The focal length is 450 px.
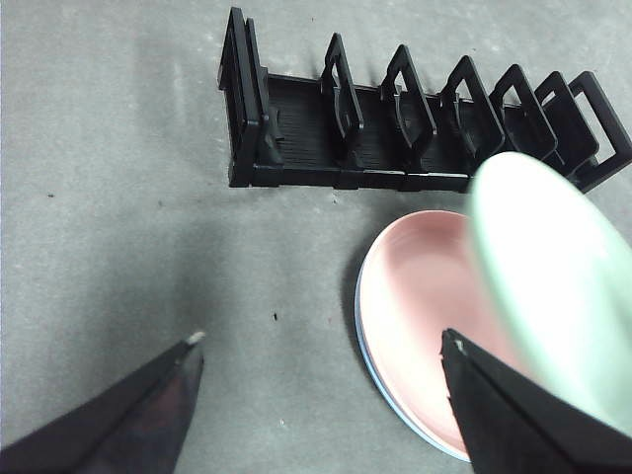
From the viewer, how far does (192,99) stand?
395 millimetres

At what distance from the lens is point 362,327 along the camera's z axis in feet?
1.057

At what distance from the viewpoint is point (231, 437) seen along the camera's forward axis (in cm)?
28.4

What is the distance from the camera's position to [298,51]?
0.469m

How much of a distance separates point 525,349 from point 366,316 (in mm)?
113

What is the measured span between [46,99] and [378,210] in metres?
0.284

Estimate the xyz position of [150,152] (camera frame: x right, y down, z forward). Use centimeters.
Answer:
(-13.7, -6.7, 35.7)

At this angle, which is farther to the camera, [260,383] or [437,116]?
[437,116]

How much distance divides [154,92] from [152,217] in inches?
4.81

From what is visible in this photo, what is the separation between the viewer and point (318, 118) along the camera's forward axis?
425 millimetres

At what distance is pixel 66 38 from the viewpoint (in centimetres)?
38.1

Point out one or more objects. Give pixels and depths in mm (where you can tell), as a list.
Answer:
- green plate (553, 286): 294 mm
- pink plate (415, 316): 370 mm
- rack (415, 129)
- dark grey table (119, 227): 321 mm

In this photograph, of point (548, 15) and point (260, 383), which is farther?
point (548, 15)

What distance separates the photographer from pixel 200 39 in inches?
16.95

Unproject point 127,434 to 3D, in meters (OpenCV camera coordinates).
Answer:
(-0.037, 0.037, 0.084)

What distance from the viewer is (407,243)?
0.381 metres

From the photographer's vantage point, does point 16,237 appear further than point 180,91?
No

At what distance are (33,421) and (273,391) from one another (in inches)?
5.51
